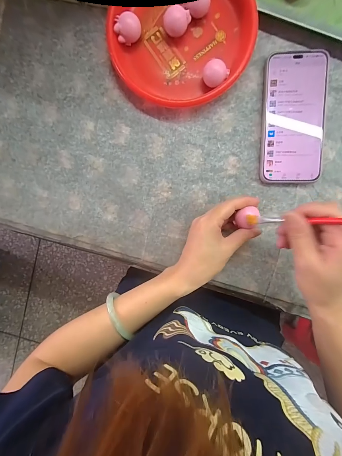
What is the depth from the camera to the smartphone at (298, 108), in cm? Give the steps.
Edges: (297, 51), (291, 183)
True size across the line of sight ≈ 17.2 cm
Size in pixels = √((297 - 291)² + (183 - 51)²) = 132 px
Focal length ≈ 230 px
Distance from the camera = focal length × true size / size in pixels = 230 × 17.2 / 132 = 30.0 cm
